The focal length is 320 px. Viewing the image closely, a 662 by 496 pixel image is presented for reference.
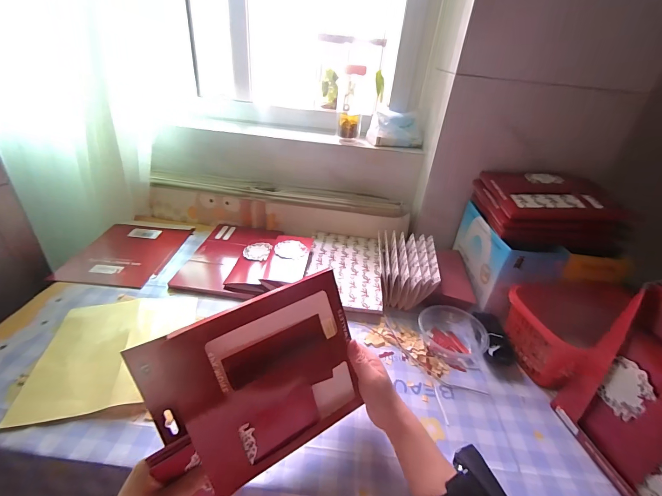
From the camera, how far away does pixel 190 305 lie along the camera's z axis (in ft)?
1.987

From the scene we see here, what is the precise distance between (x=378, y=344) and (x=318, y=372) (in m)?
0.192

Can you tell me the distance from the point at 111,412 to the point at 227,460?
0.649 ft

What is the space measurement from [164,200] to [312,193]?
38.1 cm

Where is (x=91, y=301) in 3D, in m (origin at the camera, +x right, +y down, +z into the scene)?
(-0.439, 0.098, 0.592)

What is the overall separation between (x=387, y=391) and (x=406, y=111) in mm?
749

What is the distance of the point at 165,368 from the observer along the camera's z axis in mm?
333

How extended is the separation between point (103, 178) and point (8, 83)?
26.0 cm

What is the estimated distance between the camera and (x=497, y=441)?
44.1 centimetres

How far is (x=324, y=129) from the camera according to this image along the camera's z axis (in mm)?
873

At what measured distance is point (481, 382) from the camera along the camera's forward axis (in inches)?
20.31

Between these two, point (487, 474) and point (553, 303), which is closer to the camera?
point (487, 474)

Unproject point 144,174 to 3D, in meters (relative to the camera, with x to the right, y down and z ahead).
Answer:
(-0.464, -0.183, 0.807)

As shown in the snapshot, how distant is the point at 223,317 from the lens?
1.154 feet

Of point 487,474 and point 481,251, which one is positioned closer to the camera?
point 487,474

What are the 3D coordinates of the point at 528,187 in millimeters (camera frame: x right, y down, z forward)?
(402, -122, 657)

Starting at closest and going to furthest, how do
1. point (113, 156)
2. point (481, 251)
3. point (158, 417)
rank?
point (158, 417) < point (481, 251) < point (113, 156)

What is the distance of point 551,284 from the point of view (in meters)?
0.579

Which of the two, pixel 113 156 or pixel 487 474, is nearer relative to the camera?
pixel 487 474

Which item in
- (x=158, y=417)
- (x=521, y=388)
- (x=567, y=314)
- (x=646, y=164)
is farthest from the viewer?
(x=646, y=164)

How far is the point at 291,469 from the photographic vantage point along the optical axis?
39.4 centimetres

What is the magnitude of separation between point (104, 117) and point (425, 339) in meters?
0.797

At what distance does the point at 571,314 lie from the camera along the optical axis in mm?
571
